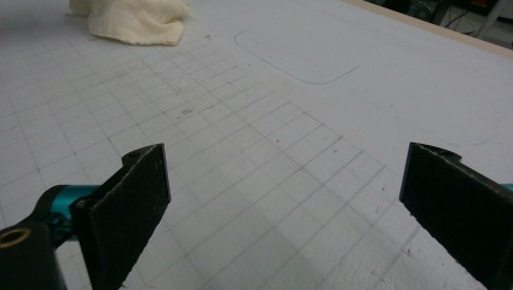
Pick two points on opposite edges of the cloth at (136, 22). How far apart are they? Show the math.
True size ~ 11.0 cm
Edge pixels: (87, 22), (180, 22)
Apparent size = 180 - 87 = 93 px
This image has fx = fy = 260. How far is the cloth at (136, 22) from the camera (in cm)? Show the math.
Depth = focal length * true size / apparent size = 260 * 11.0 / 93 = 30.8 cm
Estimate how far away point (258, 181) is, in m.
0.178
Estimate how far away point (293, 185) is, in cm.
17.7
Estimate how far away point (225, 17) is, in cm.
36.6
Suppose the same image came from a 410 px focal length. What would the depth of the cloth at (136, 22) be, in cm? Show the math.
Depth = focal length * true size / apparent size = 410 * 11.0 / 93 = 48.5 cm
